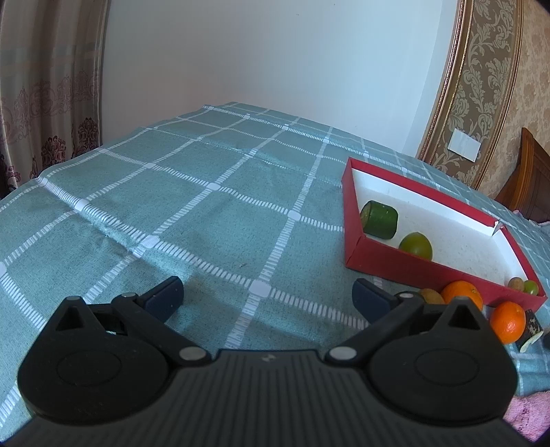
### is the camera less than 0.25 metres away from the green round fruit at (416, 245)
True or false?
True

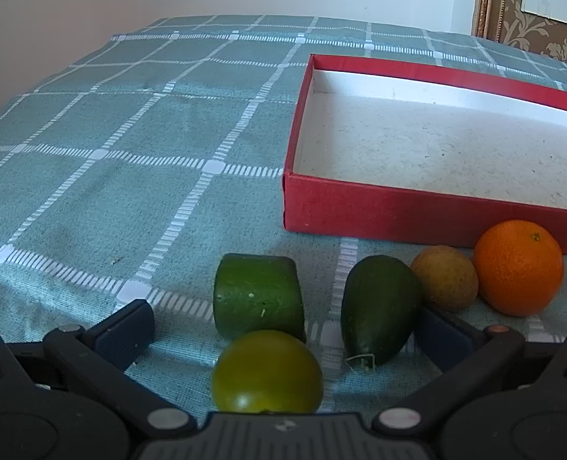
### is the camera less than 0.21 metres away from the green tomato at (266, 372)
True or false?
True

